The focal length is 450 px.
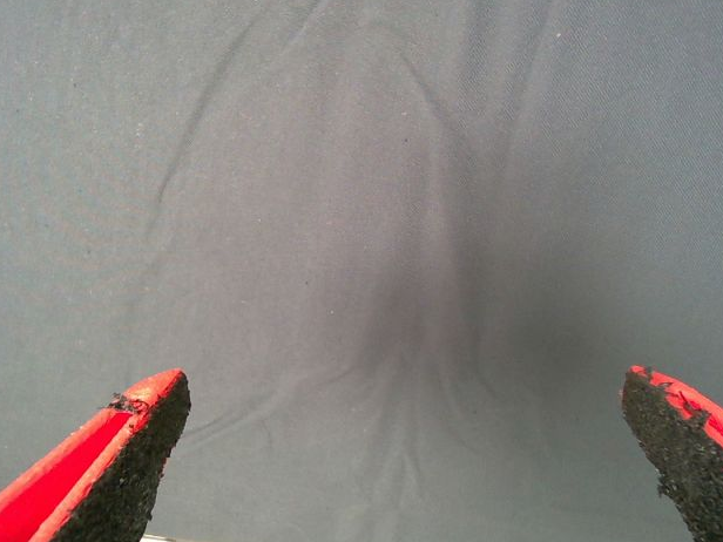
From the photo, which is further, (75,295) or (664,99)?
(75,295)

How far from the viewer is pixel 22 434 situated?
26.4cm

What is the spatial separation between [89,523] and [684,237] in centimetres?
27.7

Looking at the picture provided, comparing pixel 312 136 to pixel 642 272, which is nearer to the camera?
pixel 312 136

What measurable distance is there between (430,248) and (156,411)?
0.174 meters

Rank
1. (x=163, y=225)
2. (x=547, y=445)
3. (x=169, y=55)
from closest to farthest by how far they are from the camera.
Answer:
1. (x=169, y=55)
2. (x=163, y=225)
3. (x=547, y=445)

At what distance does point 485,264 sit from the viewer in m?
0.238

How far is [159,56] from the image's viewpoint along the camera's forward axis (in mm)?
208

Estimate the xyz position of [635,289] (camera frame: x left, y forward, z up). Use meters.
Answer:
(-0.150, 0.243, -0.010)

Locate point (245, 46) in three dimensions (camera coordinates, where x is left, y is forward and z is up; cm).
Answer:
(5.4, 20.8, 10.5)

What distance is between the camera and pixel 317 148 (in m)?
0.221

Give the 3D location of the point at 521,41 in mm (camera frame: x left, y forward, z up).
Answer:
(-76, 208, 108)

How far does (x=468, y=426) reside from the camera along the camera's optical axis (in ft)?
0.877

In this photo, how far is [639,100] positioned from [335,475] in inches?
10.51

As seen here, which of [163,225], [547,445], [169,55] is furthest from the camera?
[547,445]

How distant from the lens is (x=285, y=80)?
0.696 feet

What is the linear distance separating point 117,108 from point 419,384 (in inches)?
8.32

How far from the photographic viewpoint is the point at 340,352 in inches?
9.97

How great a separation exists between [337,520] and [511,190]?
228 mm

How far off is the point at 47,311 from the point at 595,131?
30.0 cm

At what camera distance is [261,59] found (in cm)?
20.9

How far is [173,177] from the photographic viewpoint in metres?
0.224
